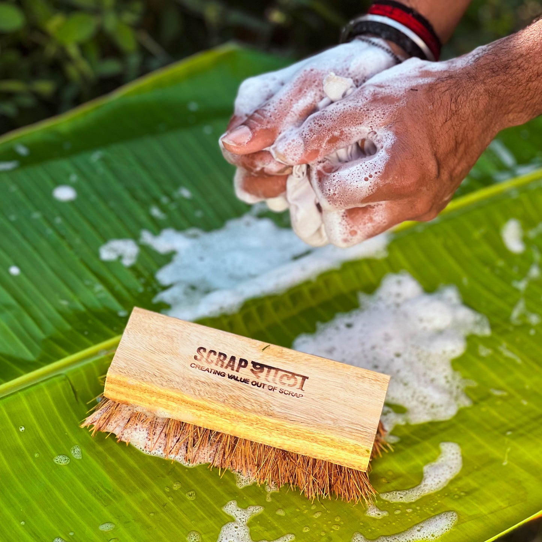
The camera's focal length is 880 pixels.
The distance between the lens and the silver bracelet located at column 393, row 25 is 54.5 cm.
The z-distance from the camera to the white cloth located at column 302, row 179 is 51.8 cm.
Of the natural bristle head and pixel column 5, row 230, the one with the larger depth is pixel column 5, row 230.
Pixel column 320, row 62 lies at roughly 52.1 cm from the camera.
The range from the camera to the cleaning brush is 46.6 cm.
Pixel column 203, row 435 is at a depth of 49.0 cm.
